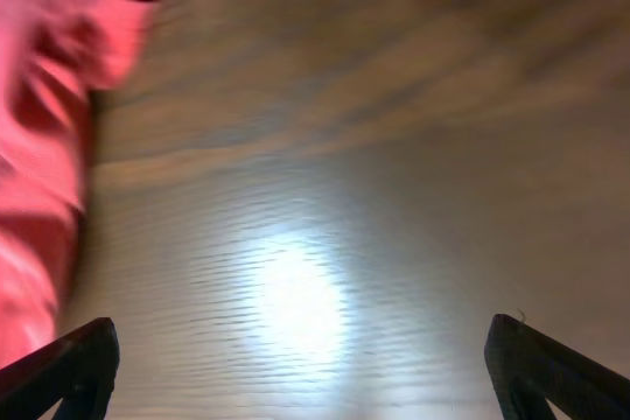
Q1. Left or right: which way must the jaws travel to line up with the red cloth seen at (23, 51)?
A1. left

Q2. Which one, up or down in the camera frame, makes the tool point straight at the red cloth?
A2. up

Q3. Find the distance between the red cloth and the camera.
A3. 201 millimetres

